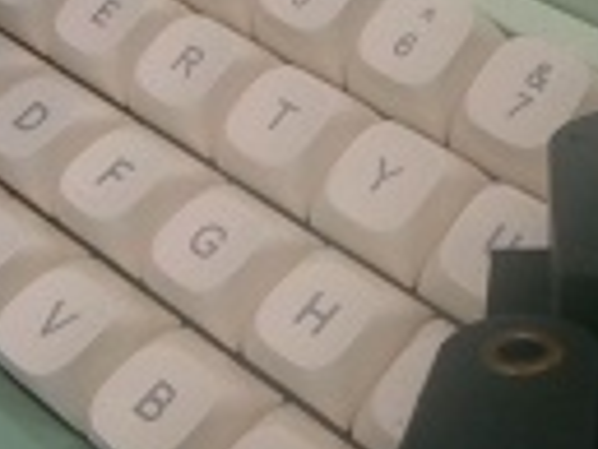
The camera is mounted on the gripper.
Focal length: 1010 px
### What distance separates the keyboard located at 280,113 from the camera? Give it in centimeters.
14.0 cm.

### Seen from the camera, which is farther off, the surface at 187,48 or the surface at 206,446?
The surface at 187,48.

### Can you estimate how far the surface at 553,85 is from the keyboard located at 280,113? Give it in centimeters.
3.8 cm.

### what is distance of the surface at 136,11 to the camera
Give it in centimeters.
15.8 cm.

